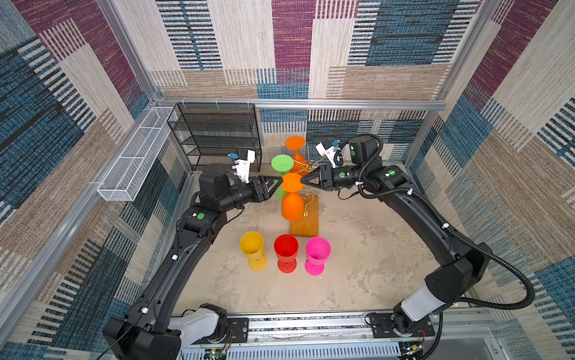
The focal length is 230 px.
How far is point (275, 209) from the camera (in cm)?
105.7
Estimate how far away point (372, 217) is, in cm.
103.1
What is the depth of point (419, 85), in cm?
94.6
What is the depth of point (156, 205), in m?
0.965
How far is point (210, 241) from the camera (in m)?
0.502
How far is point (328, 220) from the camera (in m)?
1.017
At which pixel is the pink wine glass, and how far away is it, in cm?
(318, 249), 81.1 cm
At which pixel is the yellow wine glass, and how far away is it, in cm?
(249, 244), 80.6 cm
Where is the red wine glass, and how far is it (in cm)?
(286, 252), 75.0 cm
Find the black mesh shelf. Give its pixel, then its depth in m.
(214, 132), 1.110 m
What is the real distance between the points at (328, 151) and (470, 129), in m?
0.583
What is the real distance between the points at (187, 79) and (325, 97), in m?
0.569
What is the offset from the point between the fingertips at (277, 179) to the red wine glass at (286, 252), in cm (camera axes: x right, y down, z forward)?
2.6, 23.6, 7.6
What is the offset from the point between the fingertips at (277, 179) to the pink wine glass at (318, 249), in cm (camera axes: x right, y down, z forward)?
14.1, 24.5, 13.7
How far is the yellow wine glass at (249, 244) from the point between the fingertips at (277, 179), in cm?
28.3
